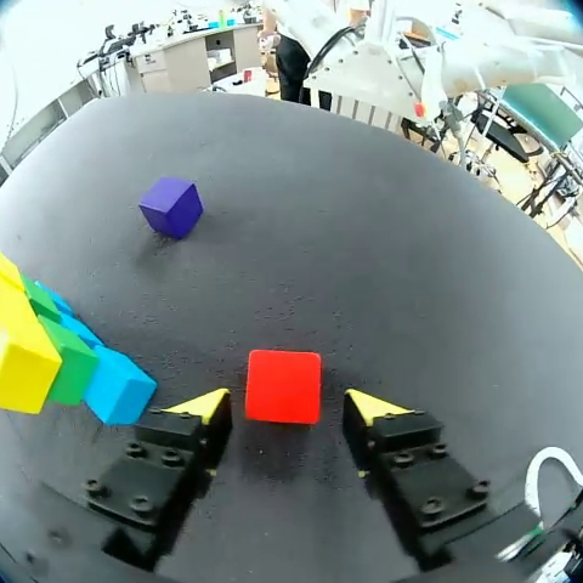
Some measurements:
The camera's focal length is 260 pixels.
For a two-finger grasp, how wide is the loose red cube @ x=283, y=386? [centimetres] 3.1 cm
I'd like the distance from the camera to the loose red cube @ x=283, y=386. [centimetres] 10.1 cm
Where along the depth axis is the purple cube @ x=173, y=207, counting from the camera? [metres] 0.144 m
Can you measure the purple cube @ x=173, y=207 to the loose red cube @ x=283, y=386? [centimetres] 12.5 cm
